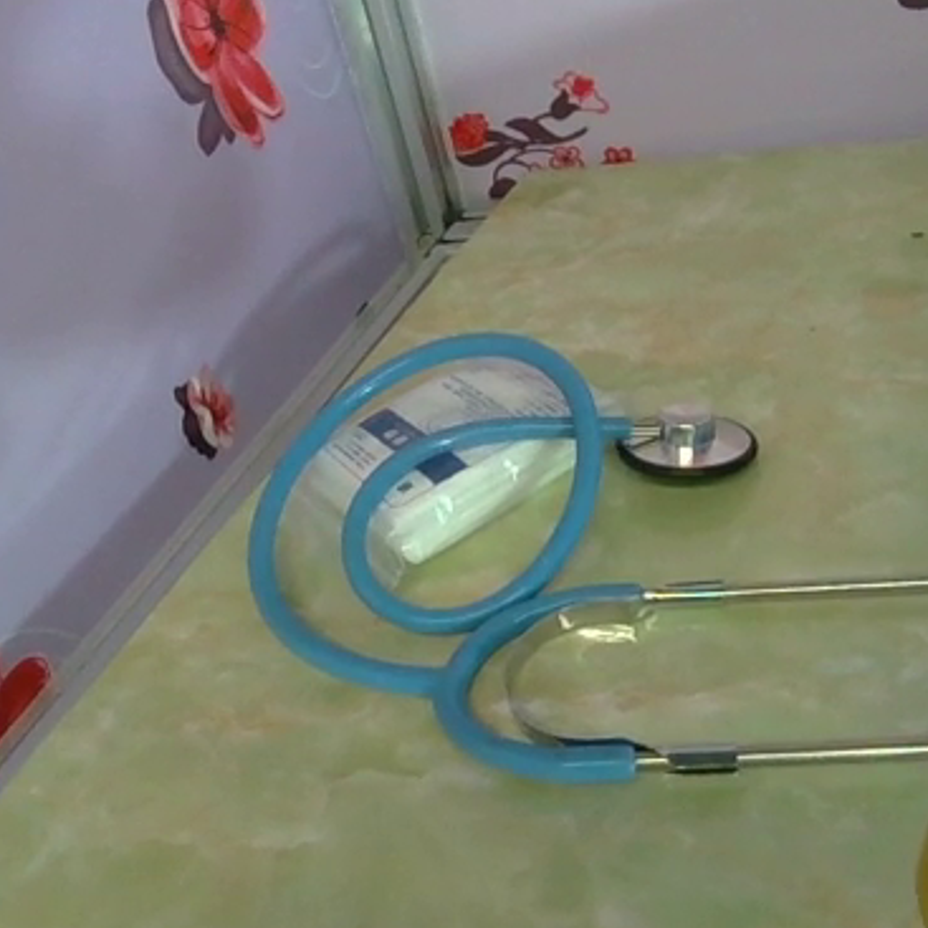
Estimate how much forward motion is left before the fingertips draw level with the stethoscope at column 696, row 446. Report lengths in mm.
About 220 mm
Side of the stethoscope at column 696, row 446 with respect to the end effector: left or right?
Right
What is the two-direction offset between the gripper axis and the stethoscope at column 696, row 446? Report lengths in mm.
88 mm right and 79 mm down
